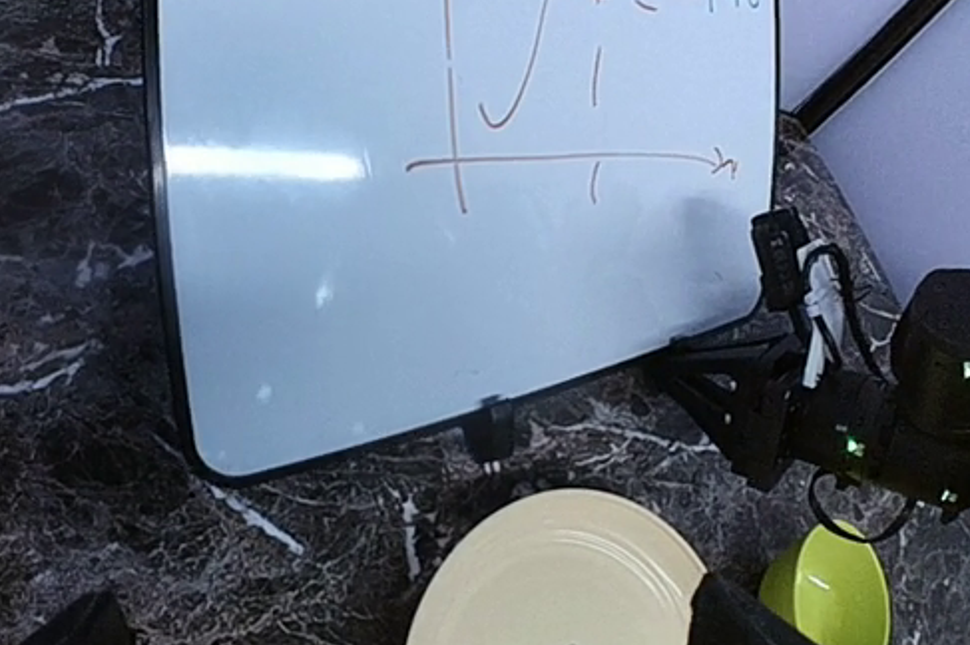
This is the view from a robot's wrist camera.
Is the whiteboard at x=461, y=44 within 5 cm of the gripper's line of approach? Reply YES or NO.
Answer: NO
How far away from the viewer does the whiteboard sit? A rough figure will do.
Answer: around 28 cm
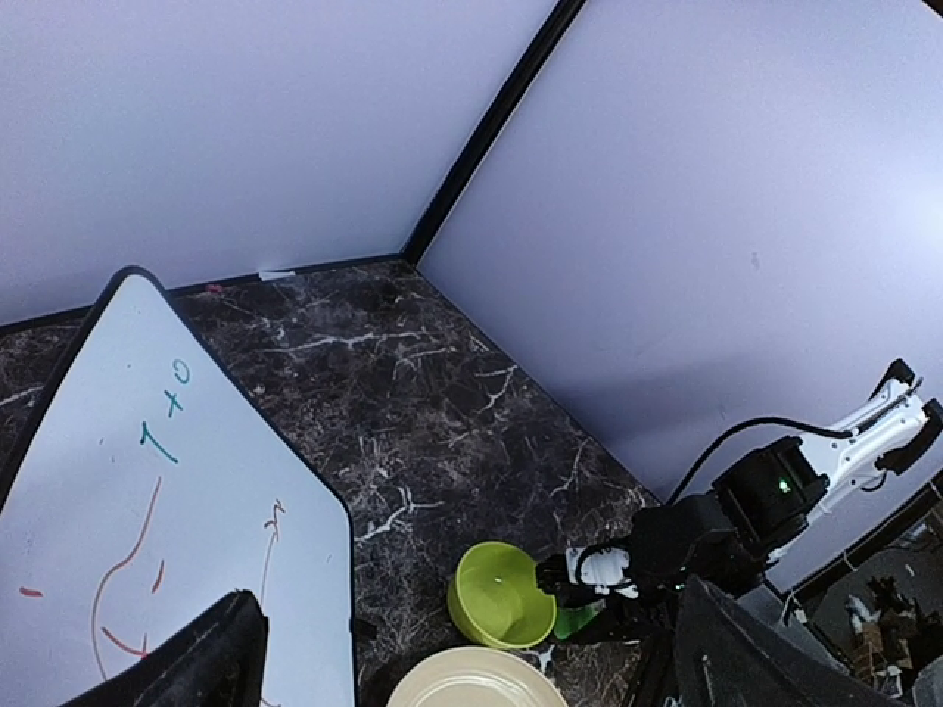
How far away from the viewer does the whiteboard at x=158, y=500 sit? A rough figure will do.
Answer: around 22 cm
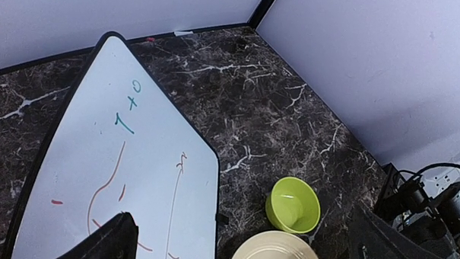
How far away from the viewer does the whiteboard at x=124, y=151 sit? A rough figure will do.
Answer: around 24 cm
